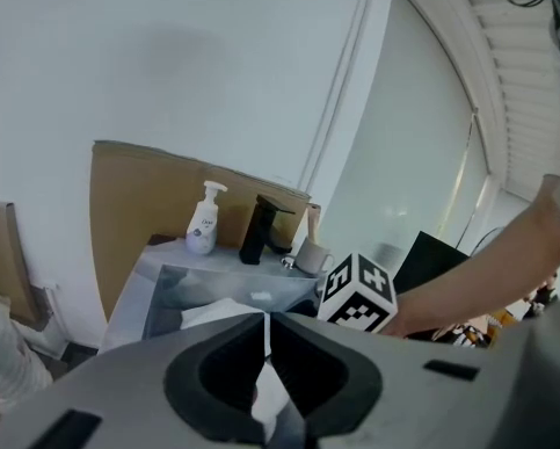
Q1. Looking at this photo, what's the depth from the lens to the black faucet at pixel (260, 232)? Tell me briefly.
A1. Approximately 39.3 centimeters.

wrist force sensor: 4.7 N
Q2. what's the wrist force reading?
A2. The wrist force sensor reads 4.7 N.

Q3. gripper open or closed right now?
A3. Looks closed or nearly closed

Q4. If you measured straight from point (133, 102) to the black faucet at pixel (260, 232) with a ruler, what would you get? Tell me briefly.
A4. Roughly 45.9 centimeters.

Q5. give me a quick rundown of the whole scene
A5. A gripper with black fingers is over a sink-like basin with something white in it. Behind the basin are a white pump bottle, a black faucet and a light-coloured mug, with a sheet of cardboard at the back. On the right, an arm reaches in beside a cube with black and white markers.

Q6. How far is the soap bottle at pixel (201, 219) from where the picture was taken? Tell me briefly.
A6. 35.3 centimeters or so.

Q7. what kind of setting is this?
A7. It looks like a mock sink station set up indoors against a white wall.

